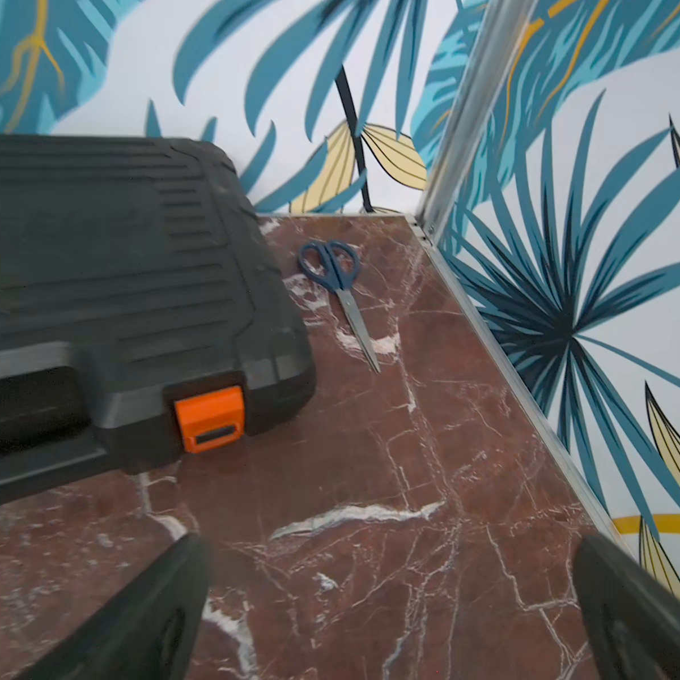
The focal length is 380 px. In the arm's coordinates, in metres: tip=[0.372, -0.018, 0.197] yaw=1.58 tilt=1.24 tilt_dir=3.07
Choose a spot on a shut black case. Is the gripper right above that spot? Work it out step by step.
Shut black case: pixel (33, 264)
Spot straight below the gripper: (311, 654)
Error right in the image ≈ -0.209 m
Error up in the image ≈ 0.163 m
Image right, in the arm's axes = (cos(yaw), sin(yaw)) = (cos(1.58), sin(1.58)) = (-0.009, 1.000)
Image up, in the arm's axes = (-sin(yaw), cos(yaw)) = (-1.000, -0.009)
Move = error right × image right + error up × image up = -0.209 × (-0.009, 1.000) + 0.163 × (-1.000, -0.009) = (-0.161, -0.210) m
Goal = tip + move = (0.372, -0.018) + (-0.161, -0.210) = (0.211, -0.228) m
Length of the move = √((-0.161)² + (-0.210)²) = 0.265 m
Lined up (within 0.02 m)? 0.265 ≥ 0.02, so no
